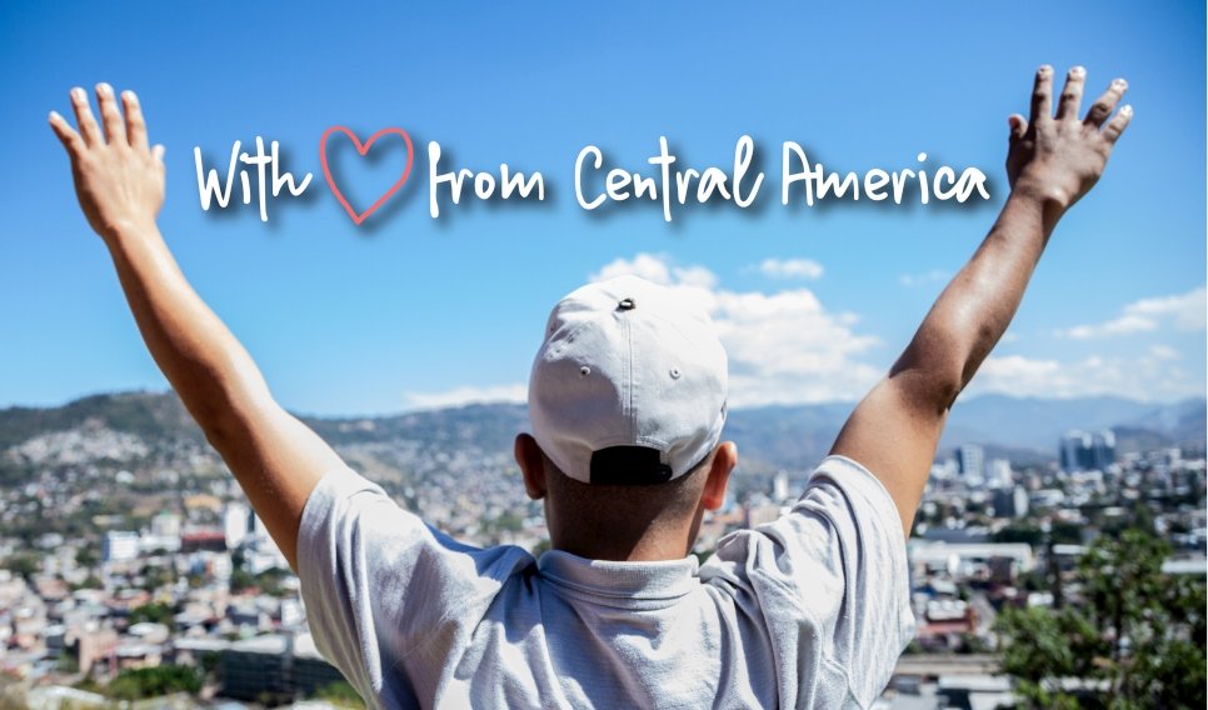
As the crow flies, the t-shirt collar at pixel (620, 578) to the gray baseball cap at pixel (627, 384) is 0.5 feet.
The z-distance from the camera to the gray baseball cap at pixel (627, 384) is 4.2 feet.
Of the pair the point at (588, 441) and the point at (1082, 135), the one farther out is the point at (1082, 135).
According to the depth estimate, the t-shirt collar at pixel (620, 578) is 4.1 feet from the camera.
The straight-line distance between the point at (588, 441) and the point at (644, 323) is 0.4 feet.
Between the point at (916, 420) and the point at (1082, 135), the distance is 1.4 feet.
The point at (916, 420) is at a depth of 4.6 feet.
